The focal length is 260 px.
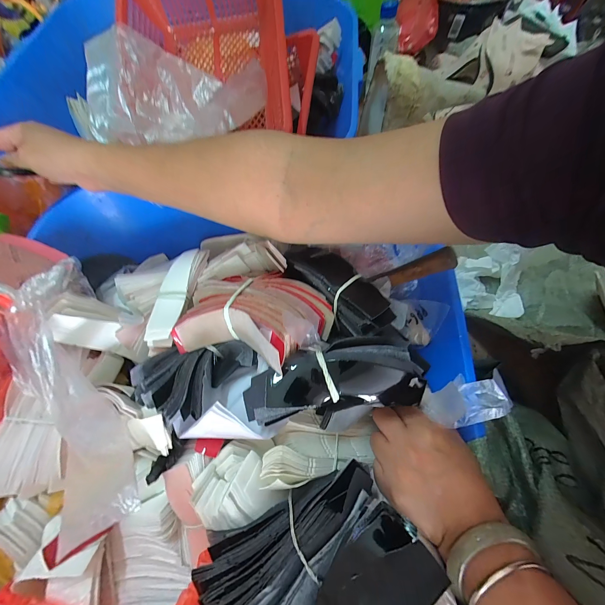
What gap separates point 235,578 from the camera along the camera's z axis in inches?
7.95

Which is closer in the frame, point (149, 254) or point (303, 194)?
point (303, 194)

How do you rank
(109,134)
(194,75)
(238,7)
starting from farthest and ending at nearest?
1. (238,7)
2. (194,75)
3. (109,134)

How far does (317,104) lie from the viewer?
45.0cm

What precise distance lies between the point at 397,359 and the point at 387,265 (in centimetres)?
14.5

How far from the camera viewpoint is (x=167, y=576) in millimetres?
259

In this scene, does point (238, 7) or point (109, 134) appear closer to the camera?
point (109, 134)

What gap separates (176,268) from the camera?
34.7 centimetres

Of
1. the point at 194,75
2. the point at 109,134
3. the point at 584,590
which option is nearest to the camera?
the point at 584,590

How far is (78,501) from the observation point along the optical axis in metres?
0.169

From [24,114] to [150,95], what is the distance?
1.202 ft

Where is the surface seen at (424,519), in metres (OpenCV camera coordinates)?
(0.099, 0.175, 0.211)

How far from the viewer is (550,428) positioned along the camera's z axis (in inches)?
11.94

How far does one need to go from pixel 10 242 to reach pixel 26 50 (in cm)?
44.5

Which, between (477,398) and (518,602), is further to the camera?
(477,398)

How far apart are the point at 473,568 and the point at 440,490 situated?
0.047 meters

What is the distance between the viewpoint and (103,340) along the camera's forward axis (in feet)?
0.978

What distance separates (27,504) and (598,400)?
0.618 m

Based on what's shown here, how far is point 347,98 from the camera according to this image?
0.475 m

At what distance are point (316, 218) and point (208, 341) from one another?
0.173 metres

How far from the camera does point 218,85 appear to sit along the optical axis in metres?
0.365

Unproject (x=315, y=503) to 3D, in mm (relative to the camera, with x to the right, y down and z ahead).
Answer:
(11, 170, 220)

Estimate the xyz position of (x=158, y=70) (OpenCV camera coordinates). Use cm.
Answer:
(-19.7, -31.7, 35.6)
